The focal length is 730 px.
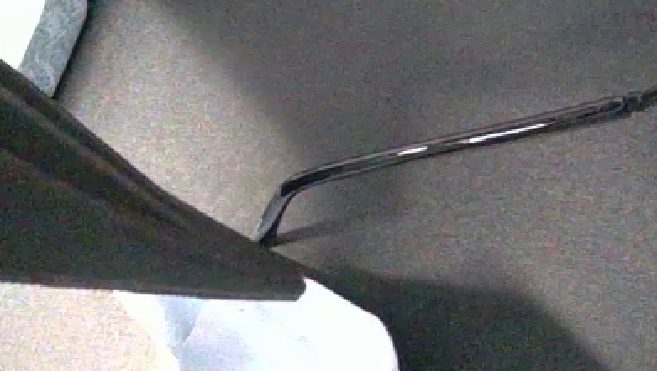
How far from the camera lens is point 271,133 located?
175 mm

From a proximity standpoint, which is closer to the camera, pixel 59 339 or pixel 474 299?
pixel 474 299

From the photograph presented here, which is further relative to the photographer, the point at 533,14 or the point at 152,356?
the point at 152,356

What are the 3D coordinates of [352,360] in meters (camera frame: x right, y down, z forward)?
(0.004, 0.032, 0.133)

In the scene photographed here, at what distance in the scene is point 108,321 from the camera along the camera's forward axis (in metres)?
0.20

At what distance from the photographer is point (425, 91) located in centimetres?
15.6

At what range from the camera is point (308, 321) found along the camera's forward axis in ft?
0.45

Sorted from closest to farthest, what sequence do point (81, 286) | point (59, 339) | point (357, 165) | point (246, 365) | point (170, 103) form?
point (81, 286), point (246, 365), point (357, 165), point (170, 103), point (59, 339)

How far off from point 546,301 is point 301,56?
0.08 m

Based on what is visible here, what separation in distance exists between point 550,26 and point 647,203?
38 mm

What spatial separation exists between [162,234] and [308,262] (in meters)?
0.07

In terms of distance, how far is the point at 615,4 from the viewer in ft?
0.45

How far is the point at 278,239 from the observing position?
6.82 inches

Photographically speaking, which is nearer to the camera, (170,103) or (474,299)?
(474,299)

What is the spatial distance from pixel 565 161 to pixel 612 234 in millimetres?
16

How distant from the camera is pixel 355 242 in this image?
163mm

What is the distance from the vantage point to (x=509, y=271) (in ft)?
0.48

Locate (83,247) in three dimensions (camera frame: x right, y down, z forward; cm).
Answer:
(-3.1, 0.8, 8.9)

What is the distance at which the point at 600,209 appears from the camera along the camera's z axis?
5.41 inches

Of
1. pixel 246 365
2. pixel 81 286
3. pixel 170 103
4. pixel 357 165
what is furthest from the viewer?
pixel 170 103

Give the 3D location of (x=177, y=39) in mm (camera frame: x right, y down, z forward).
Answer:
(-39, -37, 191)

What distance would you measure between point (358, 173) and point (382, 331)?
3.9cm

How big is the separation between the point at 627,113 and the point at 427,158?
1.52 inches
